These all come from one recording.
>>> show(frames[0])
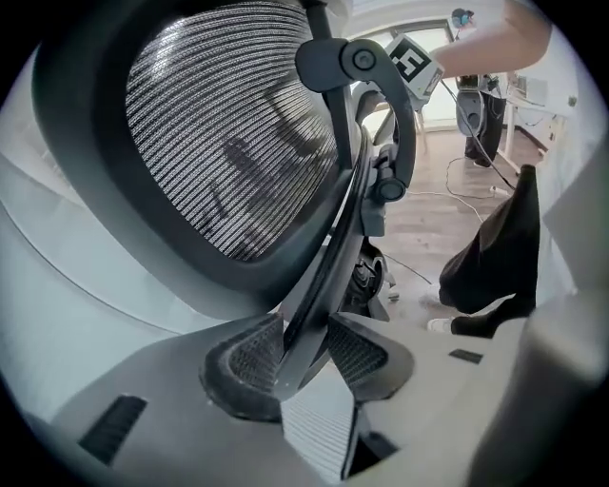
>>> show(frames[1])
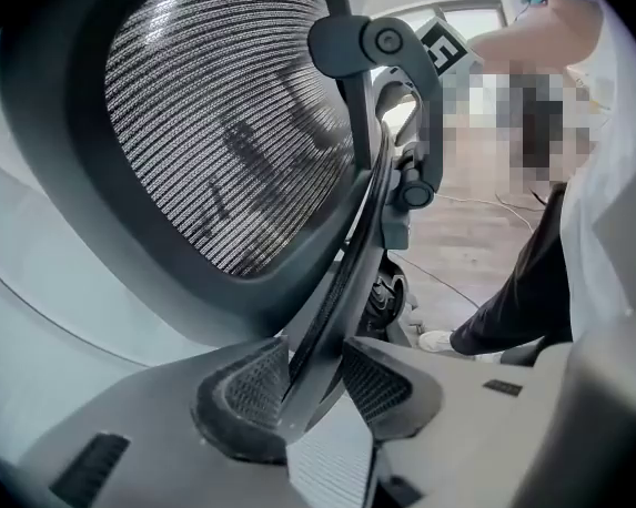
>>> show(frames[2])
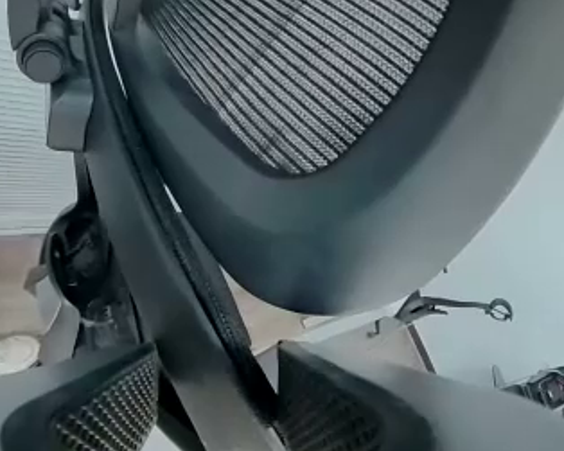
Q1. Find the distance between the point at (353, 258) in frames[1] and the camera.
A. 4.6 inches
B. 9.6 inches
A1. A

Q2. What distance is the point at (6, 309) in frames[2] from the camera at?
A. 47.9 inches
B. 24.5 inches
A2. B

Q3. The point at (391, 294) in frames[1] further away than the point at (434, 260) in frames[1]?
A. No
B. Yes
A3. A

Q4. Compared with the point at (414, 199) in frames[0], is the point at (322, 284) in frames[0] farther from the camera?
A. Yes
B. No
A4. B

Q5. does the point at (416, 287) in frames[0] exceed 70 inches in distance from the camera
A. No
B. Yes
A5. A

